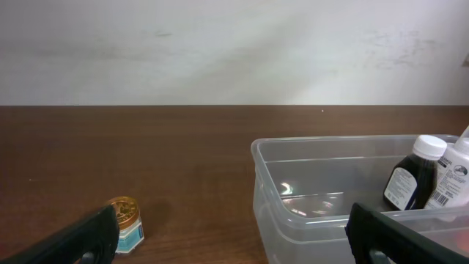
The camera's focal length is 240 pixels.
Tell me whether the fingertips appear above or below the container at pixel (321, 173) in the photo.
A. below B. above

A

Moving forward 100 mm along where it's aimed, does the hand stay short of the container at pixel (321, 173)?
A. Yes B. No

A

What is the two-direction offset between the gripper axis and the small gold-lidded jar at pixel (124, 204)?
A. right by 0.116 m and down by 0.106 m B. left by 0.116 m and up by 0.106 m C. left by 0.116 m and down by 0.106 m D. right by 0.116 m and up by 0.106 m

C

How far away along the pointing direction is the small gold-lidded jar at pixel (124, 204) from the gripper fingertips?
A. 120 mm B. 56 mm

A

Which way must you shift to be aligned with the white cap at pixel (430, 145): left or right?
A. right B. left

A

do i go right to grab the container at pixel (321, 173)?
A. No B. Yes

B

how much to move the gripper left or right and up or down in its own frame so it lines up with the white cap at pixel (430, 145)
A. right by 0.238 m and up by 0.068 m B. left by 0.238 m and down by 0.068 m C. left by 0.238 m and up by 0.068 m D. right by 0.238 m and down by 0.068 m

D

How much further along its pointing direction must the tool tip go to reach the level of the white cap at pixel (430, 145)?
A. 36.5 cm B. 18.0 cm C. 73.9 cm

B

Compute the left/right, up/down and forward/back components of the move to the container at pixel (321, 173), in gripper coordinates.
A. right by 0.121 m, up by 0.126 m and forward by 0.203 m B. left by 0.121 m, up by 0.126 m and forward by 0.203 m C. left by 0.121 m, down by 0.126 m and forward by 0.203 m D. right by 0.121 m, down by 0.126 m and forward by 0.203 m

D

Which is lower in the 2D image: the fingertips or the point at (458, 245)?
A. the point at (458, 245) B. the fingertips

A

